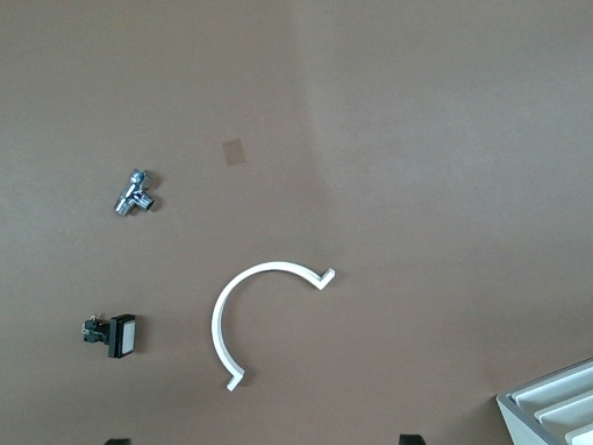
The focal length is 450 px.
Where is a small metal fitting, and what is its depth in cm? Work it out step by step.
Location: (134, 195)
Edges: (128, 213), (149, 175)
Size in pixels = √((149 − 128)² + (213 − 175)²) = 43 px
Real size ≈ 5.4 cm
Depth = focal length × real size / size in pixels = 450 × 5.4 / 43 = 56.5 cm
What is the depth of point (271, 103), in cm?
54.9
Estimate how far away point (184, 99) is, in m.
0.55
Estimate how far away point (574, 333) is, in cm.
57.6
